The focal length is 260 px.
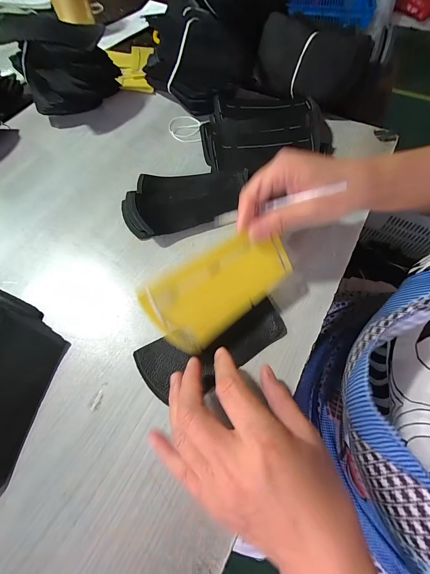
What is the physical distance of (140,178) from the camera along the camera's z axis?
13.93 inches

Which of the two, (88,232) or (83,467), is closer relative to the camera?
(83,467)

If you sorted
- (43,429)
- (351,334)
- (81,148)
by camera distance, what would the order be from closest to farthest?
1. (43,429)
2. (351,334)
3. (81,148)

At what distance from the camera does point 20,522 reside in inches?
7.85

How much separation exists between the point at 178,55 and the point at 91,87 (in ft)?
0.449

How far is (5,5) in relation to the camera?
2.104ft

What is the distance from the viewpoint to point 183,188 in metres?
0.348

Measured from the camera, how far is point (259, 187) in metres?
0.238

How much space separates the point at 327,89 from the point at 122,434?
0.525 m

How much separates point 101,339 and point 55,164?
0.290 meters

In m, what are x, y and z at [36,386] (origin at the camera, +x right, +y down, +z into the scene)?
(-0.164, 0.091, 0.241)

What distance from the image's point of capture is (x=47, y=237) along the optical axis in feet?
1.071

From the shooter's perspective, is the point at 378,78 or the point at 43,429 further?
the point at 378,78

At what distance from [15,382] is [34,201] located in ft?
0.799

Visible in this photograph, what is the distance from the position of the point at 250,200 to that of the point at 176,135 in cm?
25.0

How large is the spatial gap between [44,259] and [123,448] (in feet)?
0.750

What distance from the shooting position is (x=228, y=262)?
25.1 centimetres

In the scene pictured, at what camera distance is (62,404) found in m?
0.238

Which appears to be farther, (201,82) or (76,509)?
(201,82)

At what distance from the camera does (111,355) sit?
0.847ft

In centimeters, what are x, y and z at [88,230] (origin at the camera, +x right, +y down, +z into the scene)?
(-16.2, -7.2, 33.4)

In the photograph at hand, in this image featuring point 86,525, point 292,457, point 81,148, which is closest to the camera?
point 292,457

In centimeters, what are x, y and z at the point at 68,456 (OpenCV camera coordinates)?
(-12.3, 14.2, 21.9)
